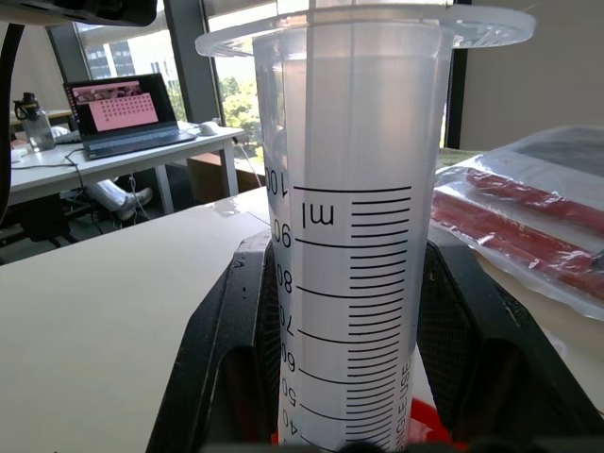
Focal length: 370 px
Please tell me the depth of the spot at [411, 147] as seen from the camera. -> 2.5 inches
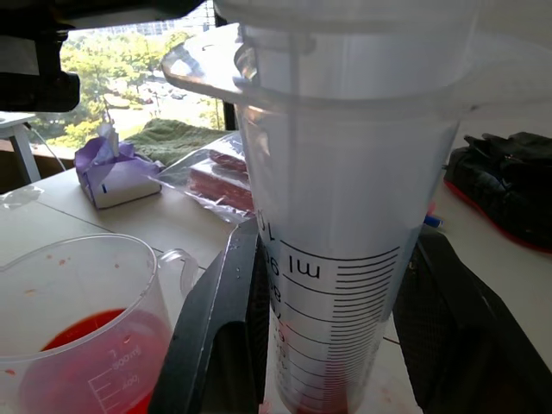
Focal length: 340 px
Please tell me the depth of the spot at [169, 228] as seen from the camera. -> 15.2 inches
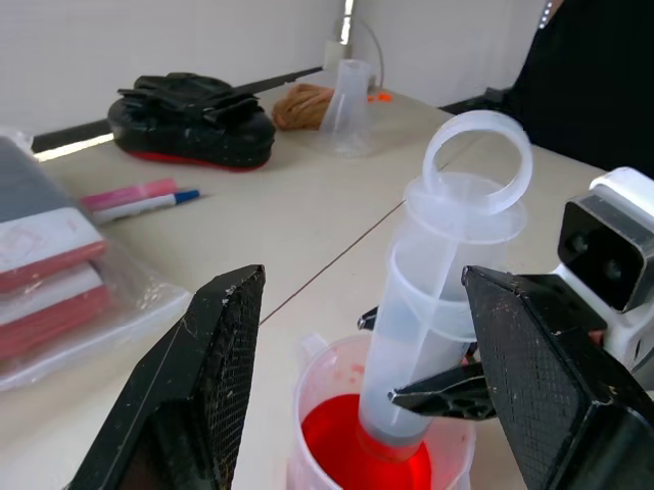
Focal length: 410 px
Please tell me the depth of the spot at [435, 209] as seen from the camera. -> 5.1 inches
